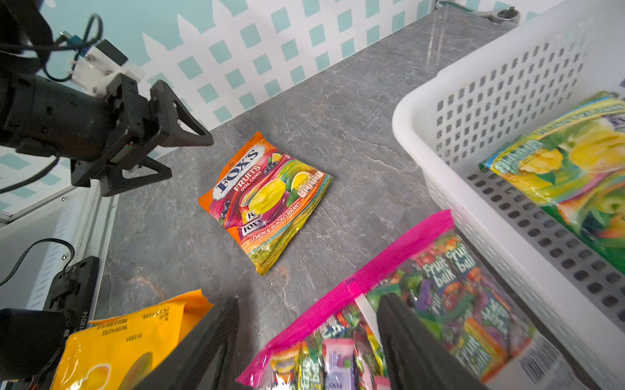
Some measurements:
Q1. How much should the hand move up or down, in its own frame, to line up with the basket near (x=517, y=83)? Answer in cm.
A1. up: 8

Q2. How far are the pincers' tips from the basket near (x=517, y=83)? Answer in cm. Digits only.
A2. 27

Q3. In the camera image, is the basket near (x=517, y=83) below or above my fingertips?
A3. above

